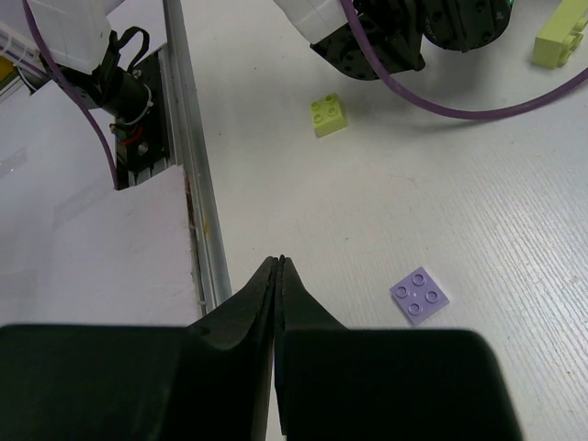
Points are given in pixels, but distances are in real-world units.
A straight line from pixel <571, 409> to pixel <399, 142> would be 24 centimetres long.
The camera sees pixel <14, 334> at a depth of 3 centimetres.
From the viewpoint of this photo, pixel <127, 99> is 48 centimetres away.
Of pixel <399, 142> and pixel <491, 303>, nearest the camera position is pixel <491, 303>.
